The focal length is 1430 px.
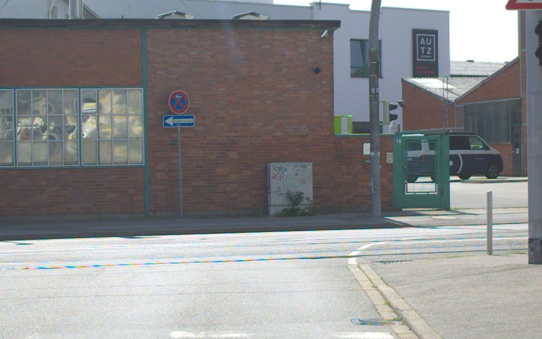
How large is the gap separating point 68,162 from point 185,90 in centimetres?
346

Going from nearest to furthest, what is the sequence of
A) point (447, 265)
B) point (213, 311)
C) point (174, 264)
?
point (213, 311) < point (447, 265) < point (174, 264)

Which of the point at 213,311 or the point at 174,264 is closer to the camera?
the point at 213,311

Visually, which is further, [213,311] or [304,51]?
[304,51]

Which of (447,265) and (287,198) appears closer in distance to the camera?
(447,265)

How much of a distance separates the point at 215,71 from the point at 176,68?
102 centimetres

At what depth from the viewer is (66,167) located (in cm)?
3616

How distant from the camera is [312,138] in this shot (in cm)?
3751

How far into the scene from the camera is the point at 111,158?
36.4 meters

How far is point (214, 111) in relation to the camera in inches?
1453

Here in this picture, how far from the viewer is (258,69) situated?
122 ft

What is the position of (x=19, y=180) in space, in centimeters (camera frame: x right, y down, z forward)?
(-633, 27, 3590)

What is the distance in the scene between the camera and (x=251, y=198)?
37149 mm

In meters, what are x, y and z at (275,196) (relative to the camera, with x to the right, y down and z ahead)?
(0.12, 0.70, 37.29)

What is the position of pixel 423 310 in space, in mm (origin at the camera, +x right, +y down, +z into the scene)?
(1466, 1344, 13701)

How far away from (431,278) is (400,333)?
15.5 ft

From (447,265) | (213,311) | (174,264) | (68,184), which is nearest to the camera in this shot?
(213,311)

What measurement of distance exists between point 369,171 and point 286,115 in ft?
8.79

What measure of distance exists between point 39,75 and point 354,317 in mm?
23469

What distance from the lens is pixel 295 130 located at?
1471 inches

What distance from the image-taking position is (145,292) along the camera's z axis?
53.2 feet

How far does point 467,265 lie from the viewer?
727 inches

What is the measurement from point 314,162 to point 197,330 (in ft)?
80.8
